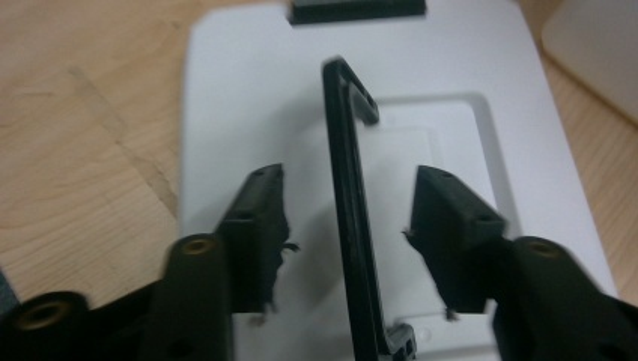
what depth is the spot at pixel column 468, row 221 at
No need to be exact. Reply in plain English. In camera coordinates, the spot at pixel column 468, row 221 has a depth of 7cm.
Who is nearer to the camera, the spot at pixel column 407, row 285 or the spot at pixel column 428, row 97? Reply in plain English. The spot at pixel column 407, row 285 and the spot at pixel column 428, row 97 differ in depth, and the closer of them is the spot at pixel column 407, row 285.
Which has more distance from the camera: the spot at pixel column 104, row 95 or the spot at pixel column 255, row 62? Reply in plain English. In this photo, of the spot at pixel column 255, row 62 and the spot at pixel column 104, row 95, the more distant one is the spot at pixel column 104, row 95.
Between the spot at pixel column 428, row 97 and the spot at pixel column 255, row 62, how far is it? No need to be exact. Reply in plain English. In the real scene, the spot at pixel column 255, row 62 and the spot at pixel column 428, row 97 are separated by 8cm, point to point.
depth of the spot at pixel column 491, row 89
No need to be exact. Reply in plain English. The spot at pixel column 491, row 89 lies at roughly 16cm from the camera.
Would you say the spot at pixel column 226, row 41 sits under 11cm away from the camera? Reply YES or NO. NO
